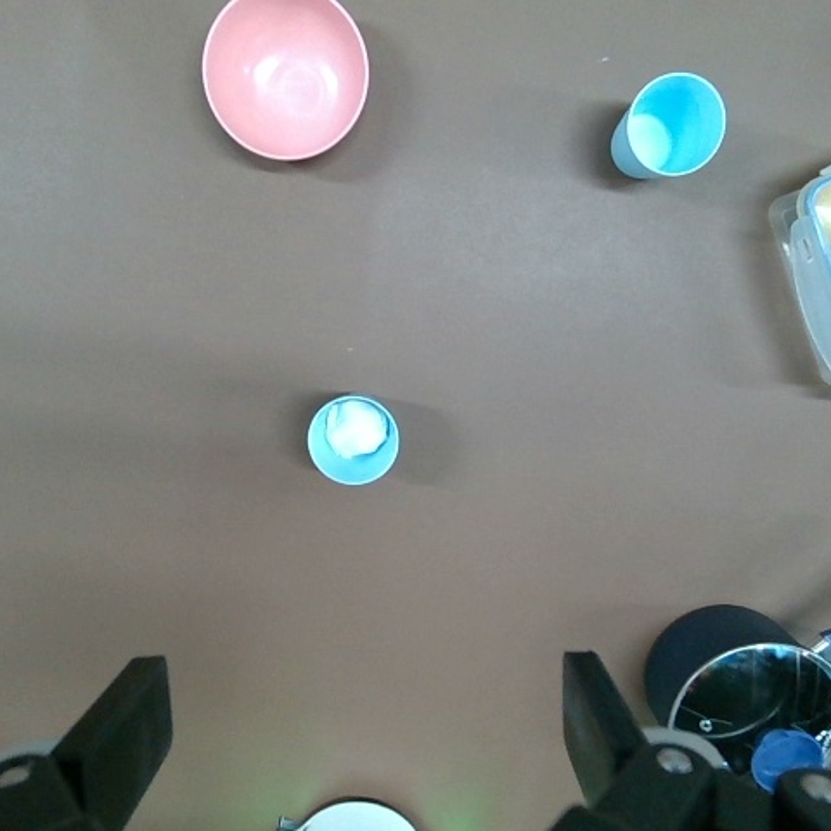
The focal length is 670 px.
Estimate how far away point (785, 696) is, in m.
0.658
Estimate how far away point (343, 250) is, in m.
0.620
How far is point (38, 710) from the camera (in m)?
0.718
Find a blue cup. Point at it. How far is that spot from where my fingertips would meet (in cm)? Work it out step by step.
Where the fingertips would meet: pixel (368, 662), depth ≈ 16.4 cm
Blue cup: pixel (669, 134), depth ≈ 59.0 cm
Ahead = object depth - fingertip depth = 59.0 - 16.4 = 42.6 cm
Right of the fingertips ≈ 23.8 cm
Down from the fingertips ≈ -31.2 cm
Straight-line distance = √(ahead² + right² + down²) = √(42.6² + 23.8² + (-31.2)²) = 57.9 cm
